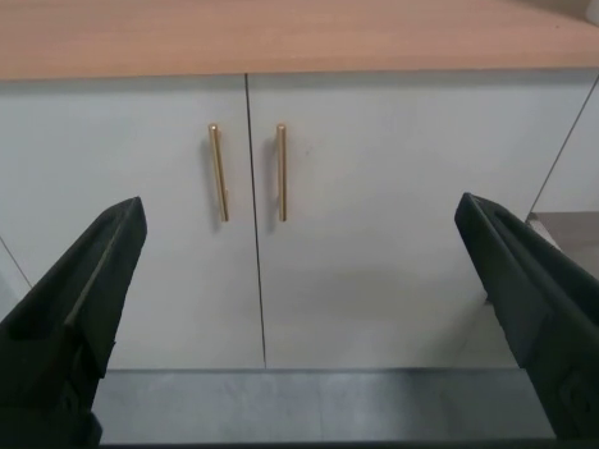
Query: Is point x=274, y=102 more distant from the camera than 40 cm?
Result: Yes.
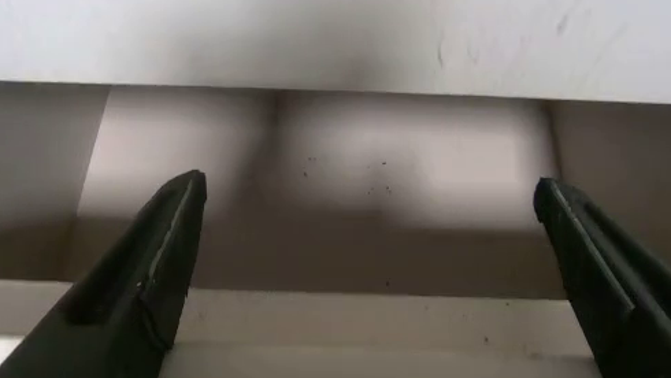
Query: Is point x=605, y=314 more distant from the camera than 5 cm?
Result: Yes.
